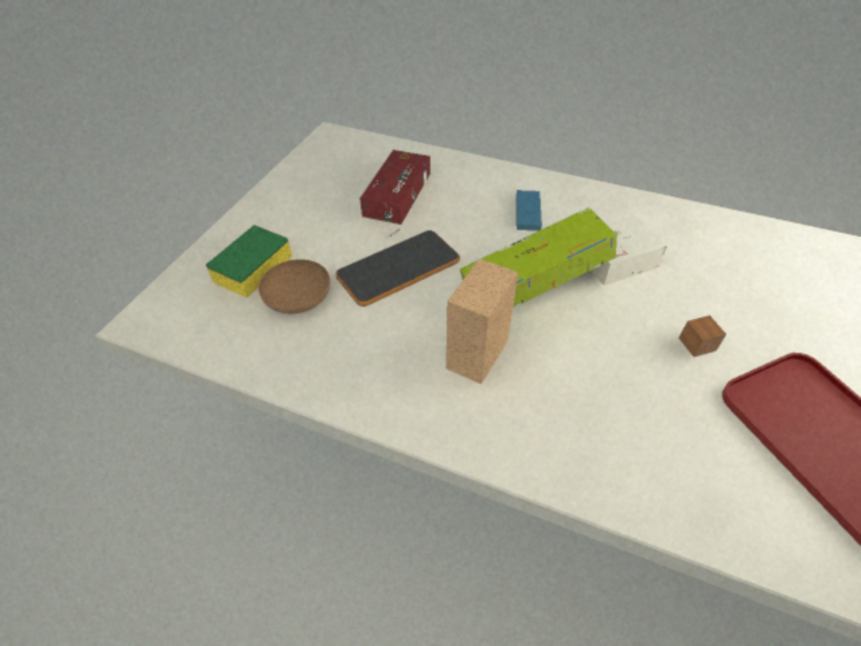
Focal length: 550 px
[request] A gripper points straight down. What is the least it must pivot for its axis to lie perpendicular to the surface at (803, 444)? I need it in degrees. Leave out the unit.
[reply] 0
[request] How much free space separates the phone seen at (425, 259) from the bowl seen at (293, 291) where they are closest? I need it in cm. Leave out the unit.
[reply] 1.4
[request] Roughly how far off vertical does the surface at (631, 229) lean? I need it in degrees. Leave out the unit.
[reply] 90
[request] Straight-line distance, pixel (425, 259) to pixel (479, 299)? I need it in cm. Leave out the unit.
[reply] 20.6
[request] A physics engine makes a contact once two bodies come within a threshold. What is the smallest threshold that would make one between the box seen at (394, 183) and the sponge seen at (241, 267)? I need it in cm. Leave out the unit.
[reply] 11.9
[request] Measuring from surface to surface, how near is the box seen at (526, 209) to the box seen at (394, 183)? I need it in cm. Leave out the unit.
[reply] 13.9
